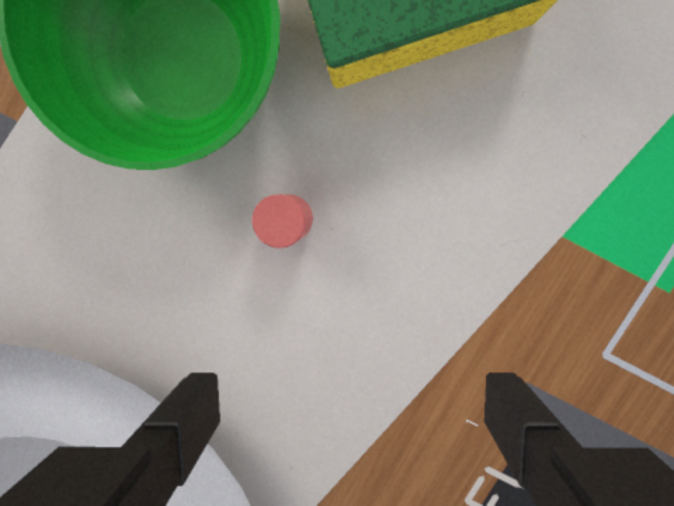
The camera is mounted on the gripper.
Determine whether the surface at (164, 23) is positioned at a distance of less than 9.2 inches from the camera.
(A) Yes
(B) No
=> (A)
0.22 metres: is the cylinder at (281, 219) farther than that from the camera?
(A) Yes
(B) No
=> (B)
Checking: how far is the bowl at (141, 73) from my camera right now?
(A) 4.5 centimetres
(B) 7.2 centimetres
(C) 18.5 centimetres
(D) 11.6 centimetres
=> (C)
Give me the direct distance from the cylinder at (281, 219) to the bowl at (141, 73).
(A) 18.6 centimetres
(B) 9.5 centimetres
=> (B)
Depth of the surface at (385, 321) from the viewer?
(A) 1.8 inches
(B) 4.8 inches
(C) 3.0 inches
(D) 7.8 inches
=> (D)
